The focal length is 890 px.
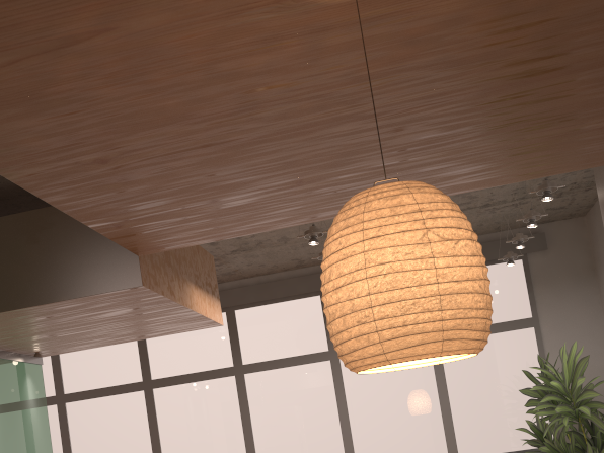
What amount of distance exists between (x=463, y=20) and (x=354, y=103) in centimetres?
61

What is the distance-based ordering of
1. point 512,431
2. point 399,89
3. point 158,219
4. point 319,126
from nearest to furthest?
point 399,89 → point 319,126 → point 158,219 → point 512,431

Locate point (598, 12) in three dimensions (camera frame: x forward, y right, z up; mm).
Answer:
(3012, 911, 647)

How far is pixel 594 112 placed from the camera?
3997mm

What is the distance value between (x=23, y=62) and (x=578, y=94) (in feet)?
7.17

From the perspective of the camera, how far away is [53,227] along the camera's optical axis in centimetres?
524

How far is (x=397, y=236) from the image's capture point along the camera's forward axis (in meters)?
2.12

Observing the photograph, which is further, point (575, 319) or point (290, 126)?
point (575, 319)

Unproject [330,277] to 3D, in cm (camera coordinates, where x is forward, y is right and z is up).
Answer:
(220, 7, -12)

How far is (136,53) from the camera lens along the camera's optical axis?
106 inches

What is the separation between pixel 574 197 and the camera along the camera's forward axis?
833 centimetres

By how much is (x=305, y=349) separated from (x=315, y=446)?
1018 mm

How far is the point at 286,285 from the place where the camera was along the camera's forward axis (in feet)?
31.0

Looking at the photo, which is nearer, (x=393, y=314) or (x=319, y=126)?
(x=393, y=314)

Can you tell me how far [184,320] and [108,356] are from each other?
330 cm

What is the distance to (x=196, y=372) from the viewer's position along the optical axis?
30.9 feet

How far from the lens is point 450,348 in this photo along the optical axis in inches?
82.3

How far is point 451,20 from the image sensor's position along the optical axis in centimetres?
287

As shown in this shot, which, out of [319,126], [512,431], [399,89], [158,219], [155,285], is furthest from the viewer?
[512,431]

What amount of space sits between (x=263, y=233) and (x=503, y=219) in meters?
2.44

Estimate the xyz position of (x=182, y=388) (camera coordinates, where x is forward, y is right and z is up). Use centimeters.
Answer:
(939, -127, -172)

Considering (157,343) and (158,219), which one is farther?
(157,343)

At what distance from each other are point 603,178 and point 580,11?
2.33 meters
